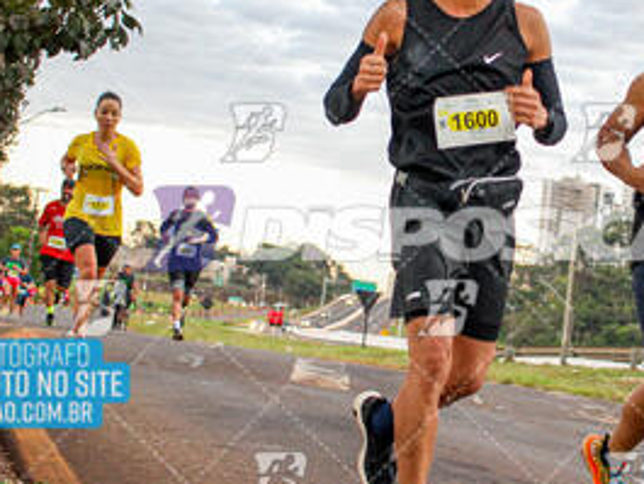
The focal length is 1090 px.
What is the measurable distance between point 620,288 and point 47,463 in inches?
540

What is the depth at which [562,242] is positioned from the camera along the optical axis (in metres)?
7.24

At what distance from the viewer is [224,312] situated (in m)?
80.2

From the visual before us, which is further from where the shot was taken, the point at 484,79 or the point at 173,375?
the point at 173,375

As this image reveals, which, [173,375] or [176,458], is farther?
[173,375]

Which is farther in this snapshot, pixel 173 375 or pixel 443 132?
pixel 173 375

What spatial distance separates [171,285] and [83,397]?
578 centimetres

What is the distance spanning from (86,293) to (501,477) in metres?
5.09

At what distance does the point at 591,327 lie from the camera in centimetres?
1906

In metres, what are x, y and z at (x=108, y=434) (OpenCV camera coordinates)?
(-1.34, 1.21, 7.25)

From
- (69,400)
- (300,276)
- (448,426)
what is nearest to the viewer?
(69,400)

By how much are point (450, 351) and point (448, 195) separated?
1.85 feet

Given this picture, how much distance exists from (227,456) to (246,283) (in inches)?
471

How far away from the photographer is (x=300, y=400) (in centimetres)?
967

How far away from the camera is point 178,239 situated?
11850 millimetres

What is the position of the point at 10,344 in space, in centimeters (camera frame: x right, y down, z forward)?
(-233, 76, 870)

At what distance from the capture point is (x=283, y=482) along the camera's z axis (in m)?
5.88

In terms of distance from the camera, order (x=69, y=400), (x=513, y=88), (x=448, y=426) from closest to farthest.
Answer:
(x=513, y=88)
(x=69, y=400)
(x=448, y=426)

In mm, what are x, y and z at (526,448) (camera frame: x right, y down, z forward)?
(1559, 1577, 8277)

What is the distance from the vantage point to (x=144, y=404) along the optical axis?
8609 mm

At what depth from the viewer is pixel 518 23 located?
13.1ft

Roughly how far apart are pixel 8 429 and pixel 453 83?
4867 mm

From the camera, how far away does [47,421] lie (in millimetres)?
7186
